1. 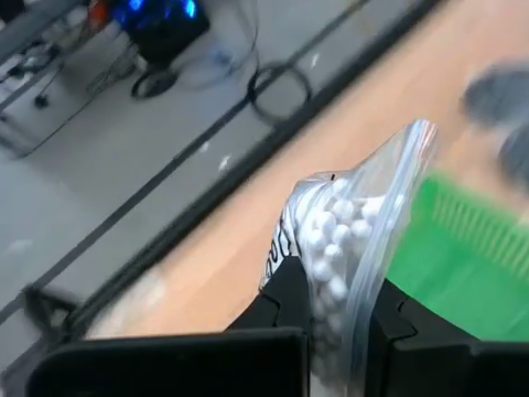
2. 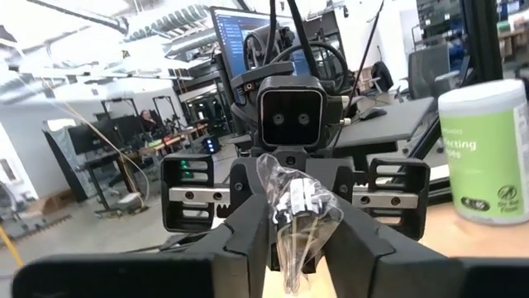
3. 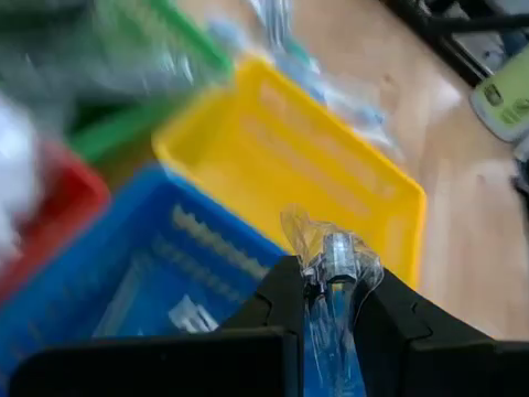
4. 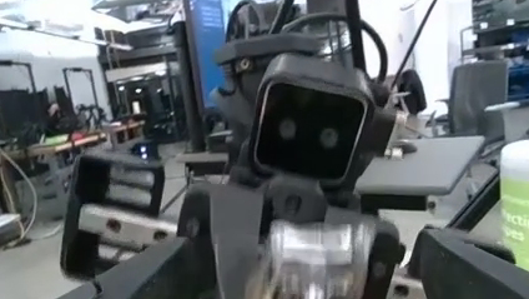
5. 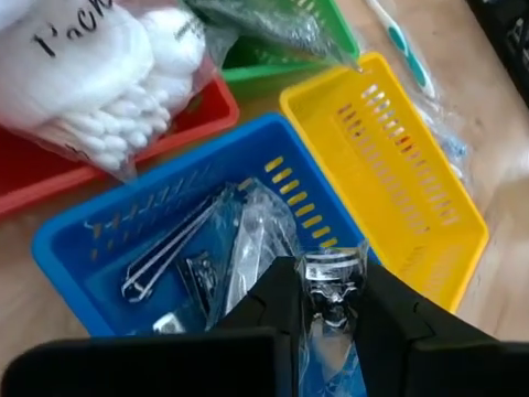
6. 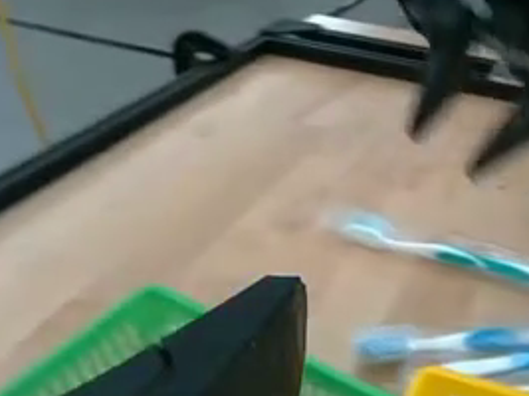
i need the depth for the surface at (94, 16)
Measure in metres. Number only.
3.666
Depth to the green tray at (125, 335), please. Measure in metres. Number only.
0.340
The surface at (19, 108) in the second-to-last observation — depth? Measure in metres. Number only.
0.108
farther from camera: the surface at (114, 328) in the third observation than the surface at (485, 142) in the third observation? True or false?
false
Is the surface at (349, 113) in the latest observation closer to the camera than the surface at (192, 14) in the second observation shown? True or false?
true
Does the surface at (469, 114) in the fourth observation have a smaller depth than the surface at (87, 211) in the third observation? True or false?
false
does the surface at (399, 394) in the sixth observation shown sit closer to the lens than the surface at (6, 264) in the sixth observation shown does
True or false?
true
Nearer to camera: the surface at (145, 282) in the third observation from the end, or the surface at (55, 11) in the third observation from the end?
surface at (145, 282) in the third observation from the end
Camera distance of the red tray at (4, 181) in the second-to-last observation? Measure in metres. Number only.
0.150
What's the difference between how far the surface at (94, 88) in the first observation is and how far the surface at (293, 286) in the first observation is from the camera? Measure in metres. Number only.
2.454
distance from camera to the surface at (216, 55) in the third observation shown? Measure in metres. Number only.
0.206
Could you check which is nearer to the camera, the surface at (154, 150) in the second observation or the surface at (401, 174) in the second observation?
surface at (401, 174) in the second observation
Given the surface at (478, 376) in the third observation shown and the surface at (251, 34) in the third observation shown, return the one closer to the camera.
surface at (478, 376) in the third observation shown
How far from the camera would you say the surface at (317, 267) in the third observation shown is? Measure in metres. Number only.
0.087
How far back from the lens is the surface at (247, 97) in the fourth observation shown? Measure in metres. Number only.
0.228
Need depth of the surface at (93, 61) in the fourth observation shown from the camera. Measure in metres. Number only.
5.627
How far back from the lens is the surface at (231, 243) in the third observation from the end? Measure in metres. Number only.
0.131
